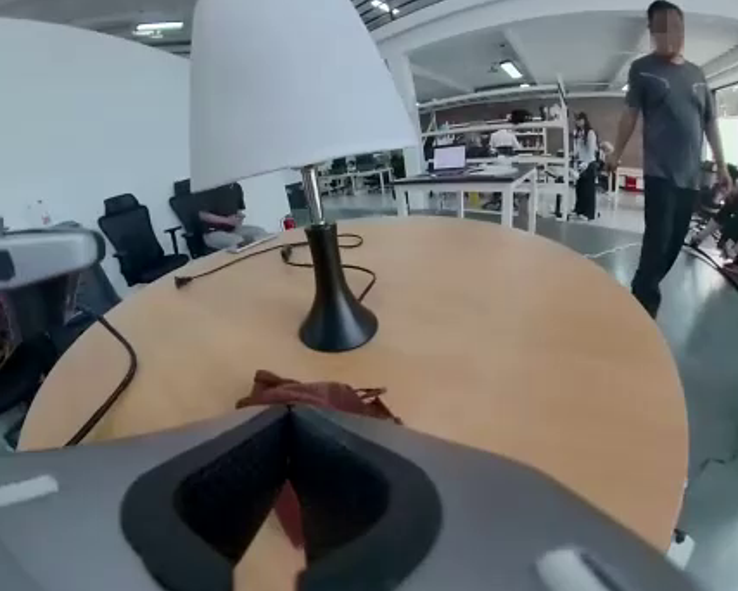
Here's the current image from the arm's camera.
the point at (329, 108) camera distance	142mm
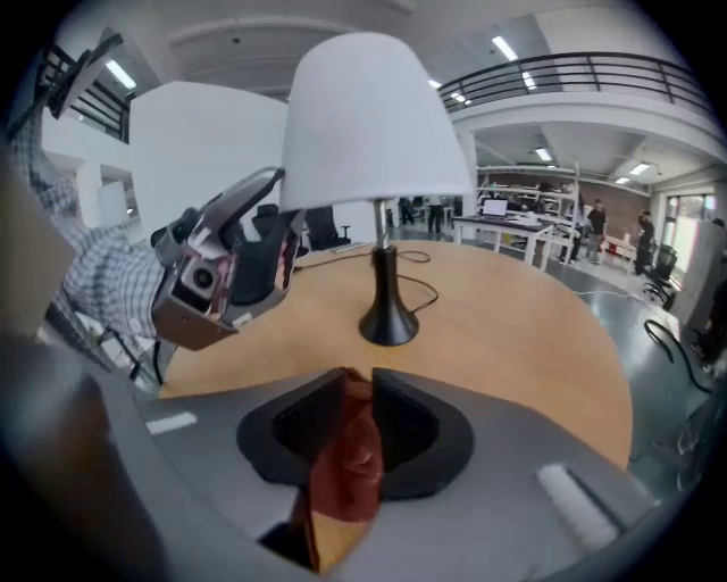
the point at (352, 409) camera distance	123mm
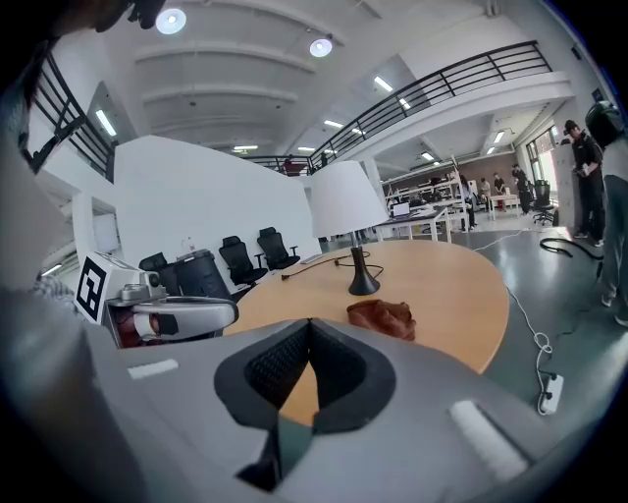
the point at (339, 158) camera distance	3899mm
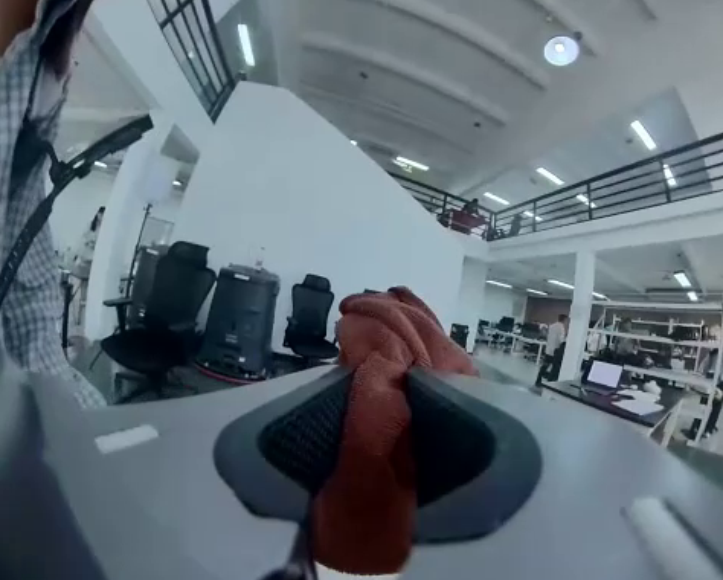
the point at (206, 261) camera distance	1455mm
